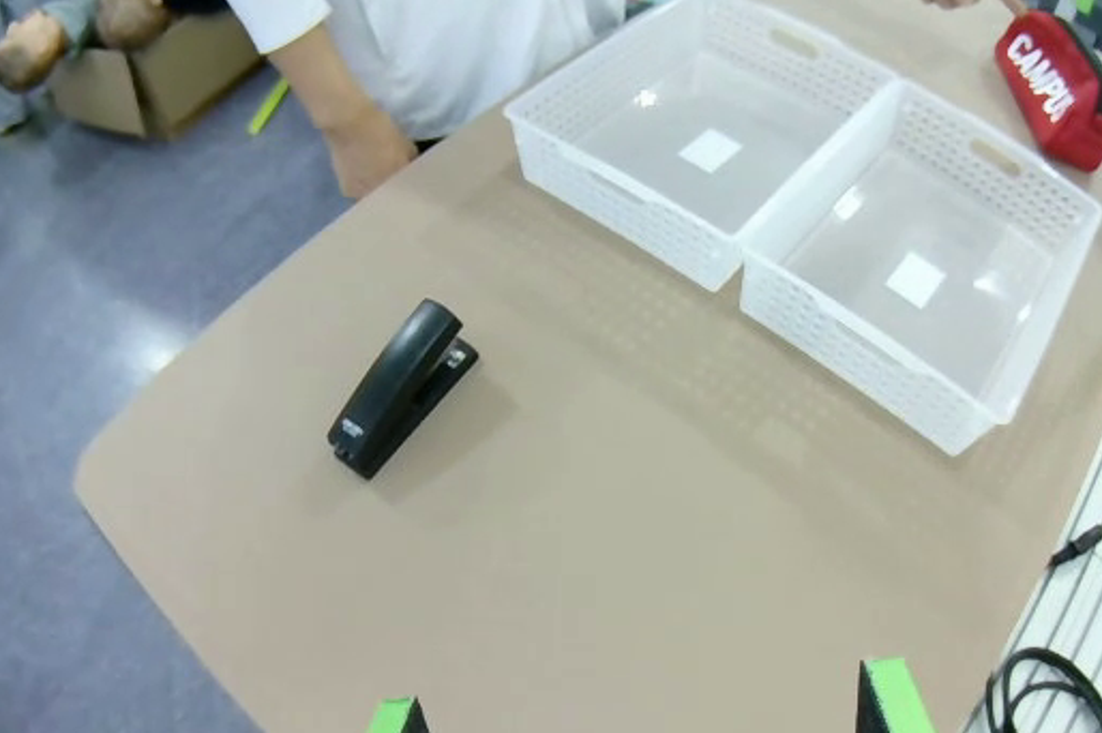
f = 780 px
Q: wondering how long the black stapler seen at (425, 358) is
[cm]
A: Roughly 11.7 centimetres at its longest.
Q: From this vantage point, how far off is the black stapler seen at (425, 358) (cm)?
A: Approximately 48.7 centimetres.
